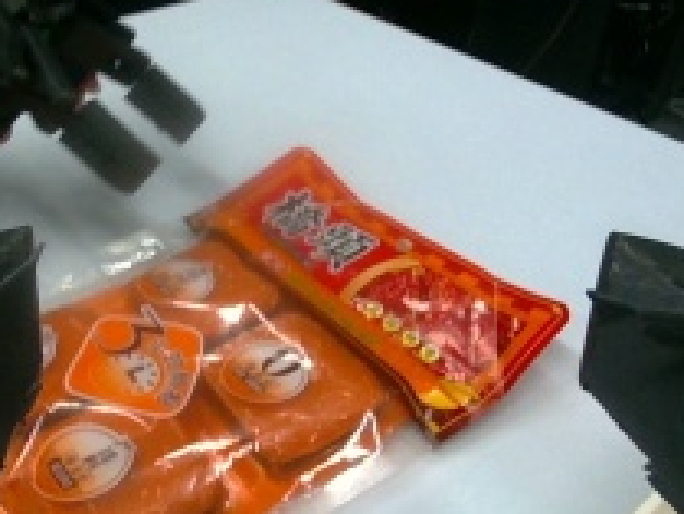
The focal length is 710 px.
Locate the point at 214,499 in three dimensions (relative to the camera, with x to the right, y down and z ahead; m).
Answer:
(-0.045, 0.085, 0.247)

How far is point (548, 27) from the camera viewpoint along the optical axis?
1.610 m

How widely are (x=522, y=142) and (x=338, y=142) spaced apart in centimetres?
12.4

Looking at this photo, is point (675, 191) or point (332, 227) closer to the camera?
point (332, 227)

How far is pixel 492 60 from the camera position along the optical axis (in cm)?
163.9

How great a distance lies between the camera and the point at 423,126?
0.510 m

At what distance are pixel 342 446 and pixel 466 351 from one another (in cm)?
7.4

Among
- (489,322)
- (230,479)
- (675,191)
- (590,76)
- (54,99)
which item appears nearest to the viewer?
(230,479)

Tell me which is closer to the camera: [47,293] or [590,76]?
[47,293]

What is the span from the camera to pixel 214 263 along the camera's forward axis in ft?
1.117

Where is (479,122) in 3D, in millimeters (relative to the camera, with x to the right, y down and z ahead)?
(95, -96, 521)

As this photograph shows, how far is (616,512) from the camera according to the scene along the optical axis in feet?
0.917

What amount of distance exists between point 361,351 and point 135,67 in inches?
7.33

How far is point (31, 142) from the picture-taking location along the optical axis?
1.497 feet

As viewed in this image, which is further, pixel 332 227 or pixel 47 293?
pixel 332 227

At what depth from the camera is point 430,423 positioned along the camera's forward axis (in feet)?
0.954

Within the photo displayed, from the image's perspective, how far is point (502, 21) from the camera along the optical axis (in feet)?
5.159

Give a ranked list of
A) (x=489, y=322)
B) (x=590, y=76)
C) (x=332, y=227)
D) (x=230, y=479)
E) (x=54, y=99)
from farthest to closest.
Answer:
(x=590, y=76)
(x=332, y=227)
(x=489, y=322)
(x=54, y=99)
(x=230, y=479)

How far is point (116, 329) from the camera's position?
0.295 m

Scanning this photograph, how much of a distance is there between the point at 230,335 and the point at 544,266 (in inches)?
7.14

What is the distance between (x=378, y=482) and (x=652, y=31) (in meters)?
1.798

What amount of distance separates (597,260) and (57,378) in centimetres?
28.3

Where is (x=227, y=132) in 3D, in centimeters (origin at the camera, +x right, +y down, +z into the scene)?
(-8.0, -8.6, 48.6)
